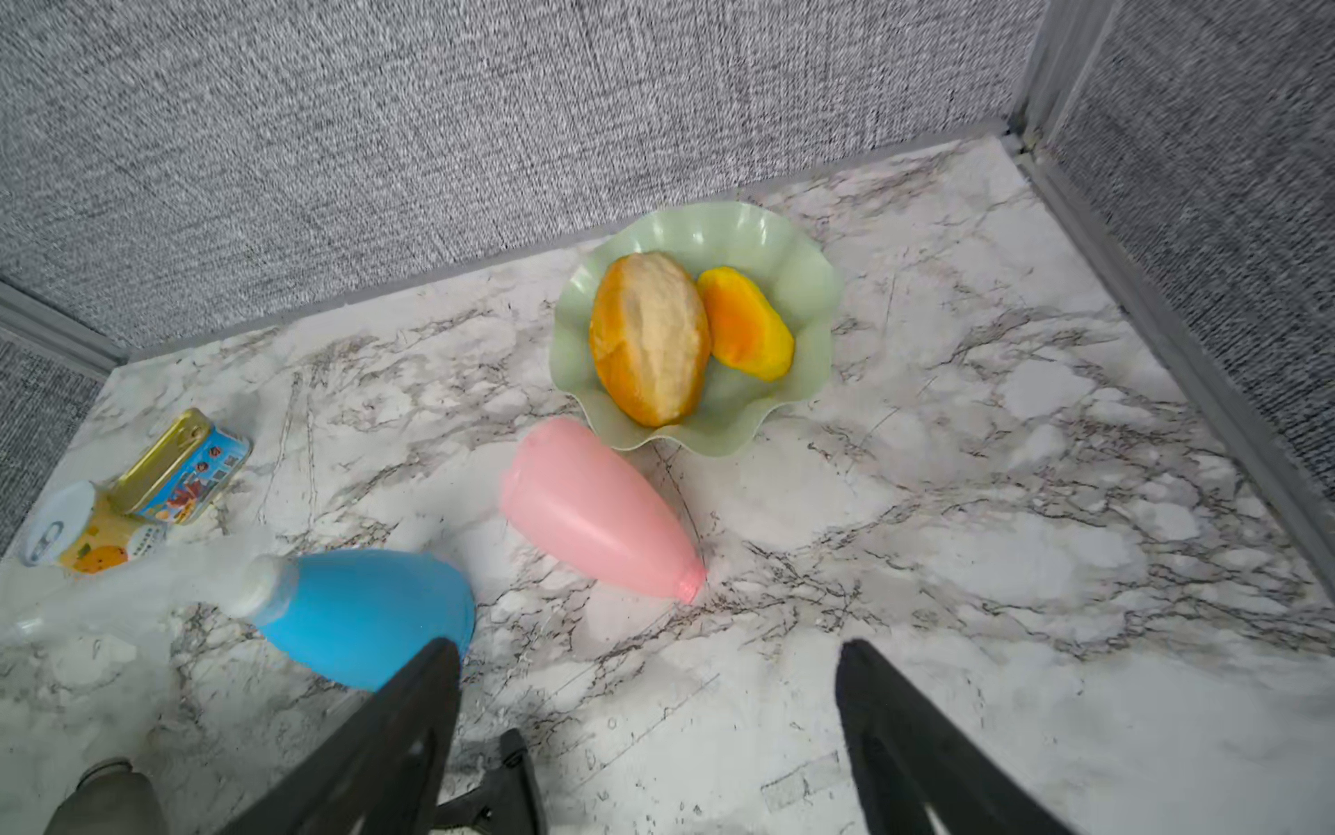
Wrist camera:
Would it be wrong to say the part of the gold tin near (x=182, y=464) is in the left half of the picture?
no
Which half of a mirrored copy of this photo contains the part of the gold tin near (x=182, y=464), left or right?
right
